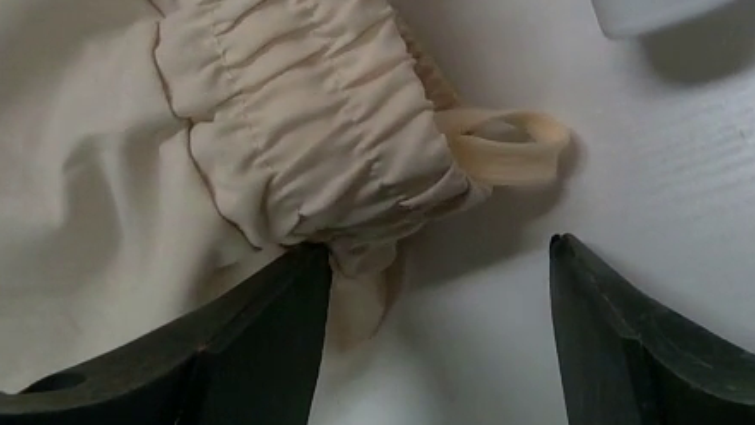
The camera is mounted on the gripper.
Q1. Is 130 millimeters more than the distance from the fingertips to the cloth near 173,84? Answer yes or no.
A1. yes

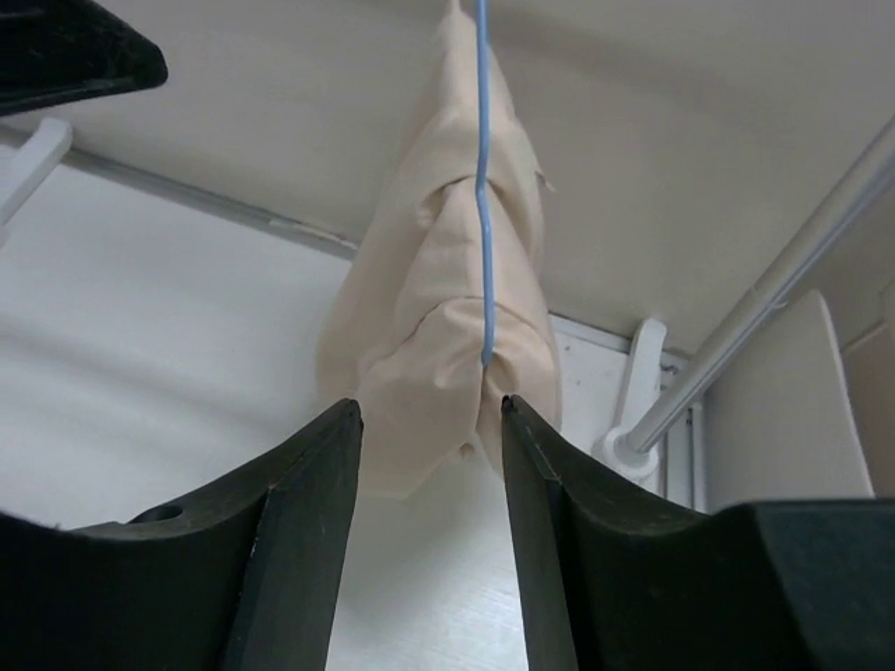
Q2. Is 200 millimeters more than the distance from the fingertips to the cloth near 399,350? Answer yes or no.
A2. yes

